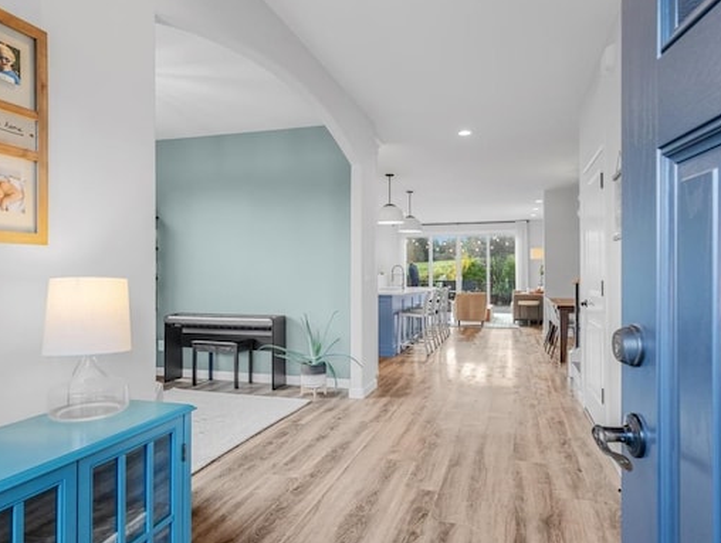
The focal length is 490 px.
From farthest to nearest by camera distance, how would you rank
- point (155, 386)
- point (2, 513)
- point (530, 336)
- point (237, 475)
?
point (530, 336) > point (237, 475) > point (155, 386) > point (2, 513)

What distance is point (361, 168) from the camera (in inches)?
185

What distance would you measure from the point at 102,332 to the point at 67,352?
97 millimetres

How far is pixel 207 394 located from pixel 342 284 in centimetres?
168

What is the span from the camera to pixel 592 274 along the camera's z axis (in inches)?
146

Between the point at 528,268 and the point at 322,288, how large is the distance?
9486 millimetres

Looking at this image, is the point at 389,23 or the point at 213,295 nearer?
the point at 389,23

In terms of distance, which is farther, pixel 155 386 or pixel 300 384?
pixel 300 384

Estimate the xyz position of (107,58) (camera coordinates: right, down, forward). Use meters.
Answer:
(-0.86, -0.73, 1.72)

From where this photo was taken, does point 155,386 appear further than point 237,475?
No

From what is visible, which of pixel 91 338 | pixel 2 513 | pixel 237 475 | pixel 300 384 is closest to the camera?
pixel 2 513

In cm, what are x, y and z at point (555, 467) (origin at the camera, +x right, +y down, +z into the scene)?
(118, 119, 292)

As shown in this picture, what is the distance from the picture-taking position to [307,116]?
15.8ft

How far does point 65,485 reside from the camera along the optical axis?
1168mm

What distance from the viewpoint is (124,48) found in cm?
179

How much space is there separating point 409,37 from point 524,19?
0.72 m

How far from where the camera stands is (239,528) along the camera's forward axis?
7.44 feet

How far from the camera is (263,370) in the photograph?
17.4 feet

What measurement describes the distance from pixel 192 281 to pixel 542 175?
5380 millimetres

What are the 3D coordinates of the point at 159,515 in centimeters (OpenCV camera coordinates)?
(-60, 73, 149)

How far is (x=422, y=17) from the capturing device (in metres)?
2.97

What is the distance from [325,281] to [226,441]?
2.06 meters

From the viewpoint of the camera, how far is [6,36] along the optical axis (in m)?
1.40
